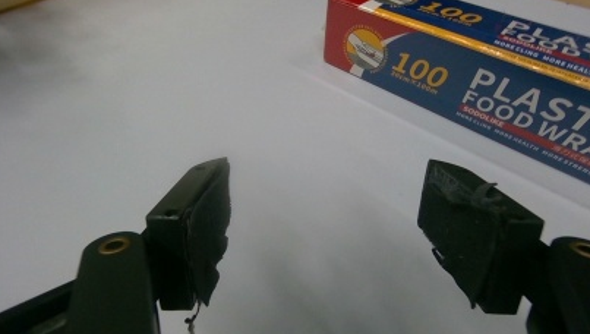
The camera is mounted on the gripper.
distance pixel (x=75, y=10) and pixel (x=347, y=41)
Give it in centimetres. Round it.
About 30cm

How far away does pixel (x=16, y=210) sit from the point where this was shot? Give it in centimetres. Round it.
About 19cm

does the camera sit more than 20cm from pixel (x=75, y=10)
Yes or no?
Yes

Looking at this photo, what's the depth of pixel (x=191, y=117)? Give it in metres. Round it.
About 0.23m

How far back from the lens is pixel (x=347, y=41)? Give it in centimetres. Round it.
About 24cm

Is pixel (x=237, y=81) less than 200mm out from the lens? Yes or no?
No

